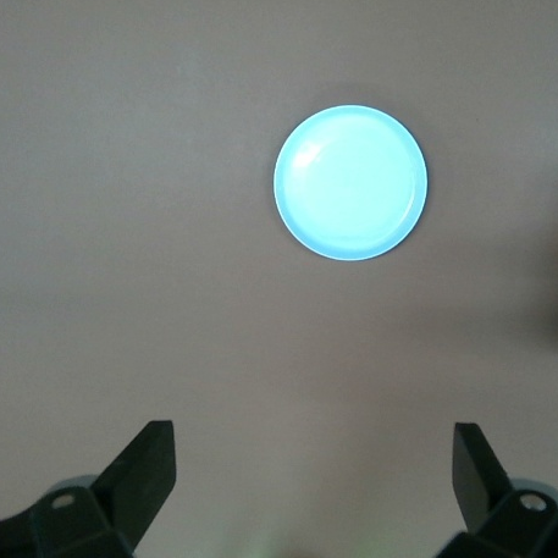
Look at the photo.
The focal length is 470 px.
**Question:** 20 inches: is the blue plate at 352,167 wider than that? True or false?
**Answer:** false

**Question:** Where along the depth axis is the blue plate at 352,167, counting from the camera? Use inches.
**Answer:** Close to 22.8 inches.

